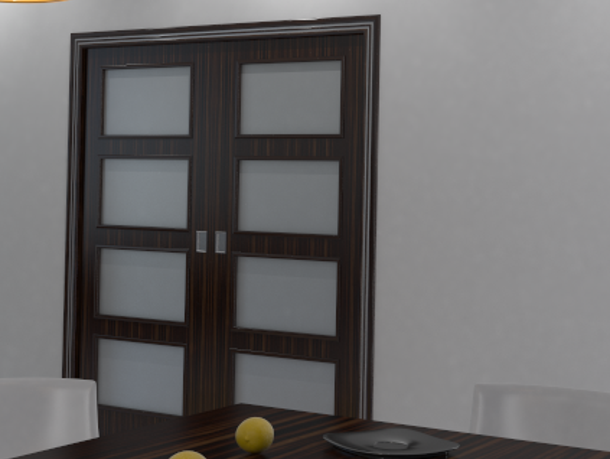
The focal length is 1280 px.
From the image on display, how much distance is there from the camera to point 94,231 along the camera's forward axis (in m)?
6.42

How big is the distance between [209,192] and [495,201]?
4.72 ft

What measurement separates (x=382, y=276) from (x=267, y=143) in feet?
2.76

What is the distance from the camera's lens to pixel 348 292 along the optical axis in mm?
5701

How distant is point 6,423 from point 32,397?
0.29 ft

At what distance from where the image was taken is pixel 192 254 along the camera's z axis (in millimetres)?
6116

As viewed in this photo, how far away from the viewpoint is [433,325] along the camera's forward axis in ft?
18.0

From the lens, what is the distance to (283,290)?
589cm

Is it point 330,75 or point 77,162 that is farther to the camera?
point 77,162

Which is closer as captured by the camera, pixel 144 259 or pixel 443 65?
pixel 443 65

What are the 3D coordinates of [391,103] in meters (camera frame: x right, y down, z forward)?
(0.37, -0.55, 5.55)

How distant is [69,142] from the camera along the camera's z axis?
254 inches

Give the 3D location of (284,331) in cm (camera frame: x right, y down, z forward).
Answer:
(-9, 46, 589)

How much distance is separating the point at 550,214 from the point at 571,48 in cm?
67

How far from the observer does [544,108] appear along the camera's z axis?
5.21 m

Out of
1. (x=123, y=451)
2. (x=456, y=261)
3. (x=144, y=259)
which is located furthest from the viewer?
(x=144, y=259)

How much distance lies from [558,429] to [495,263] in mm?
2073

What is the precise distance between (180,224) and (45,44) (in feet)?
4.11

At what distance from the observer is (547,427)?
3.31 m

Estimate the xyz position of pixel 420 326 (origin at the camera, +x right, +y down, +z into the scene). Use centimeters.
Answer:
(49, 41, 551)

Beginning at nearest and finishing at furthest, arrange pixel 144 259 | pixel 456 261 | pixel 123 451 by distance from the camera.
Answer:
pixel 123 451, pixel 456 261, pixel 144 259

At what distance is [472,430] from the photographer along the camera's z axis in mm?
3344
